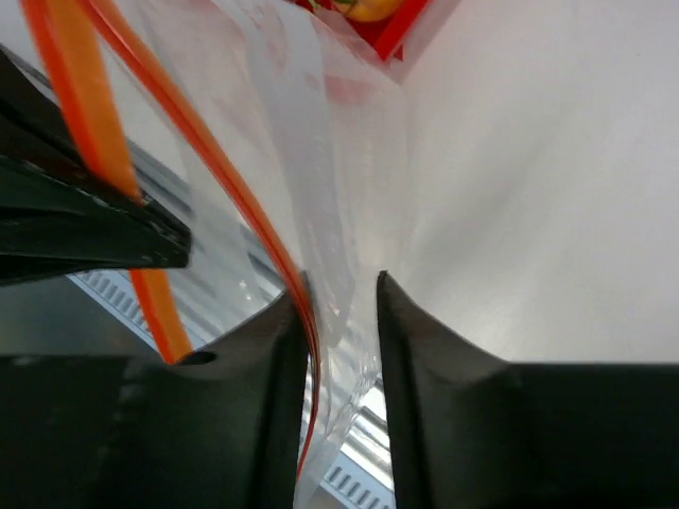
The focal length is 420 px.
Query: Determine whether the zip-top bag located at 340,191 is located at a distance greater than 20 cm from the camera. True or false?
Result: true
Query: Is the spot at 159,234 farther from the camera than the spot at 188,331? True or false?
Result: false
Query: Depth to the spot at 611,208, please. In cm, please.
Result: 37.6 cm
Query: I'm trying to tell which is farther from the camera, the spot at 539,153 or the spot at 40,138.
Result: the spot at 539,153
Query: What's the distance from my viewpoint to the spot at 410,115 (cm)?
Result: 40.4 cm
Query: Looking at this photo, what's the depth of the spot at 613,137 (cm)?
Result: 37.9 cm
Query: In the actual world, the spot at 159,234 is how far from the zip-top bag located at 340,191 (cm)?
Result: 28.3 cm
